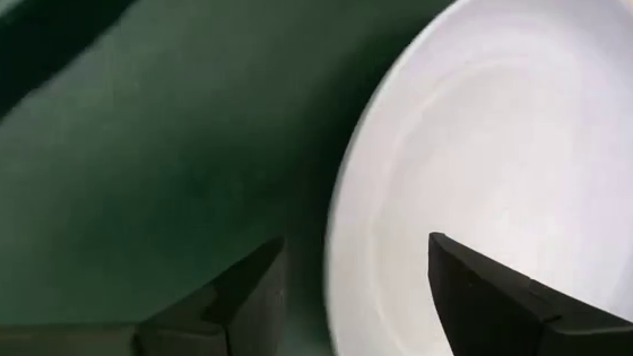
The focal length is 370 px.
which is deeper point x=150, y=133 or point x=350, y=298
point x=350, y=298
which is deeper point x=510, y=5 or point x=562, y=161
point x=562, y=161
which is deeper point x=407, y=11 or point x=537, y=350
point x=407, y=11
How far is point x=537, y=350 to point x=150, y=133? Round it.
about 13 cm
the depth at point x=90, y=197? Round it.
about 13 cm
In the actual world, point x=510, y=5 is how far from point x=90, y=197? Round it.
about 20 cm
If you stretched a string from point x=407, y=11 straight to point x=350, y=298, how long would it be? Round it.
about 14 cm
